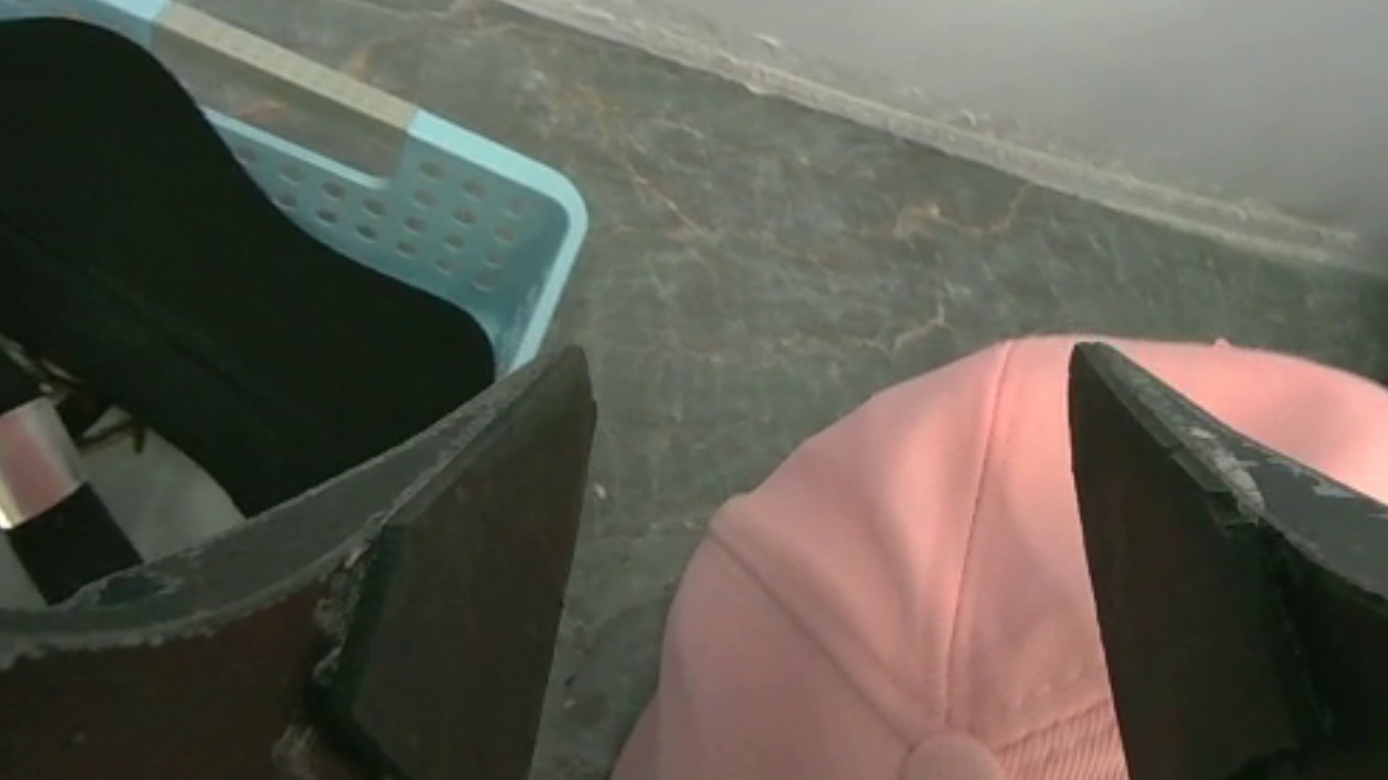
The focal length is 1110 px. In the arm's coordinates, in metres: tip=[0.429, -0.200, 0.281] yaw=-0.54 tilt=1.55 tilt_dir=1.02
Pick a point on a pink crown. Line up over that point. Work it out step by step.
Pink crown: pixel (1024, 685)
Where the gripper would land: (446, 773)
Offset right in the image ≈ 0.054 m
Offset up in the image ≈ -0.026 m, after correcting for the viewing angle (in raw pixels, the point is above the landing spot)
Image right, in the arm's axes = (cos(yaw), sin(yaw)) = (cos(-0.54), sin(-0.54)) = (0.858, -0.514)
Image up, in the arm's axes = (-sin(yaw), cos(yaw)) = (0.514, 0.858)
Move = offset right × image right + offset up × image up = 0.054 × (0.858, -0.514) + (-0.026) × (0.514, 0.858) = (0.033, -0.050) m
Target = tip + move = (0.429, -0.200) + (0.033, -0.050) = (0.462, -0.250) m
Length of the move = √(0.033² + (-0.050)²) = 0.060 m
Lined up before moving (within 0.02 m)? 0.060 ≥ 0.02, so no
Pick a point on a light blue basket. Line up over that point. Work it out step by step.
Light blue basket: pixel (487, 219)
Where the gripper would land: (446, 773)
Offset right in the image ≈ -0.031 m, after correcting for the viewing angle (in raw pixels, the point is right of the landing spot)
Offset up in the image ≈ 0.160 m
Image right, in the arm's axes = (cos(yaw), sin(yaw)) = (cos(-0.54), sin(-0.54)) = (0.858, -0.514)
Image up, in the arm's axes = (-sin(yaw), cos(yaw)) = (0.514, 0.858)
Move = offset right × image right + offset up × image up = -0.031 × (0.858, -0.514) + 0.160 × (0.514, 0.858) = (0.056, 0.153) m
Target = tip + move = (0.429, -0.200) + (0.056, 0.153) = (0.485, -0.047) m
Length of the move = √(0.056² + 0.153²) = 0.163 m
Lined up before moving (within 0.02 m)? 0.163 ≥ 0.02, so no
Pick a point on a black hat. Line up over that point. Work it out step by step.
Black hat: pixel (148, 233)
Where the gripper would land: (446, 773)
Offset right in the image ≈ -0.122 m
Offset up in the image ≈ 0.120 m
Image right, in the arm's axes = (cos(yaw), sin(yaw)) = (cos(-0.54), sin(-0.54)) = (0.858, -0.514)
Image up, in the arm's axes = (-sin(yaw), cos(yaw)) = (0.514, 0.858)
Move = offset right × image right + offset up × image up = -0.122 × (0.858, -0.514) + 0.120 × (0.514, 0.858) = (-0.043, 0.166) m
Target = tip + move = (0.429, -0.200) + (-0.043, 0.166) = (0.386, -0.034) m
Length of the move = √((-0.043)² + 0.166²) = 0.171 m
Lined up before moving (within 0.02 m)? 0.171 ≥ 0.02, so no
